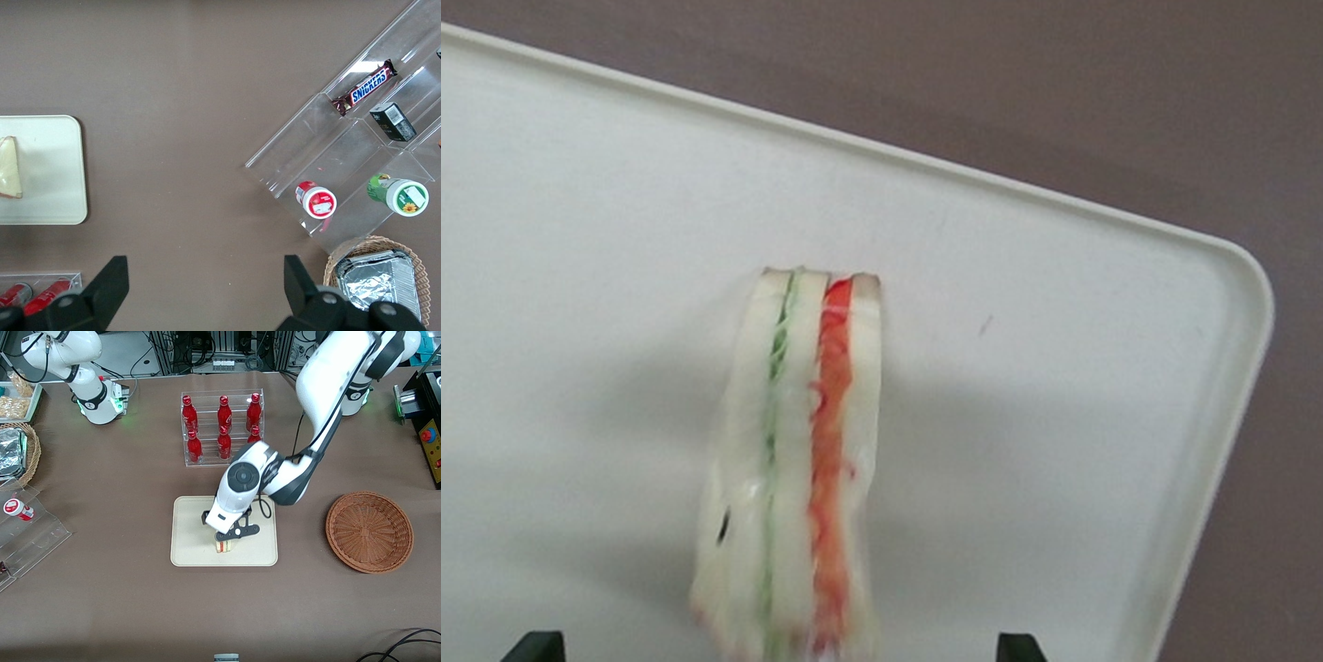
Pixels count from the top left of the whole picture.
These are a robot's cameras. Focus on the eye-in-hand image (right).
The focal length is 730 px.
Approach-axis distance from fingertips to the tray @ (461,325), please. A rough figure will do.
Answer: 12 centimetres
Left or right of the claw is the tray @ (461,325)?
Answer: left
